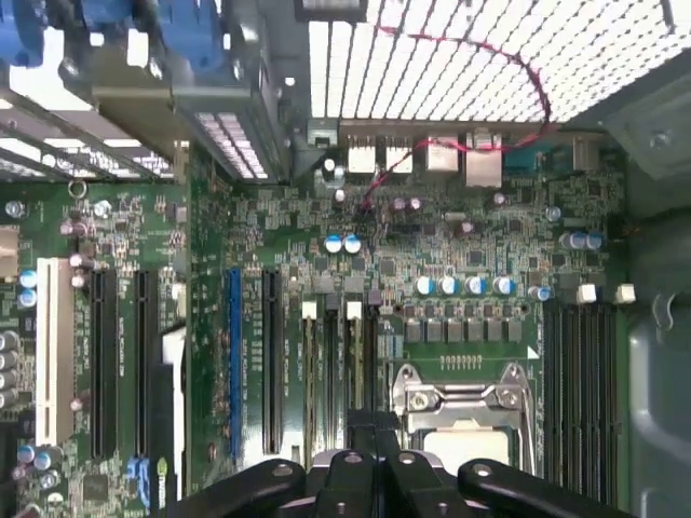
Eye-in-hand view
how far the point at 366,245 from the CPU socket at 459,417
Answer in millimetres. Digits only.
97
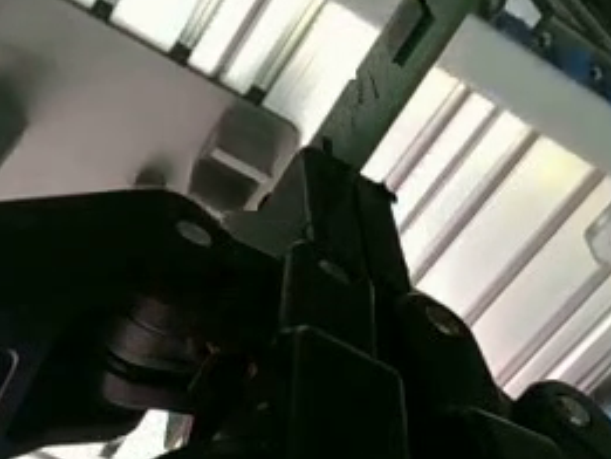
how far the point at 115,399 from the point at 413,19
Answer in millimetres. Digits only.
95
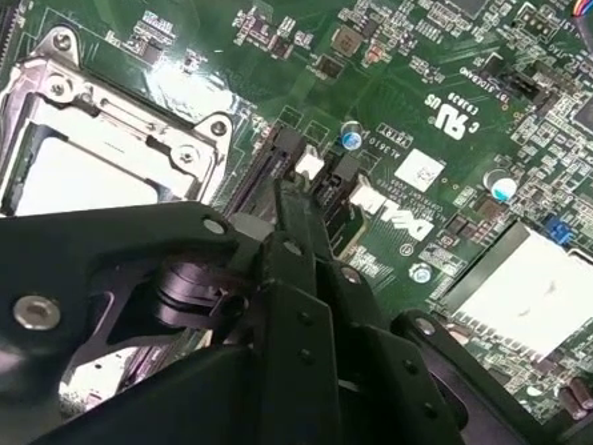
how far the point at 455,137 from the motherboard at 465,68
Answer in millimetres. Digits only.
22
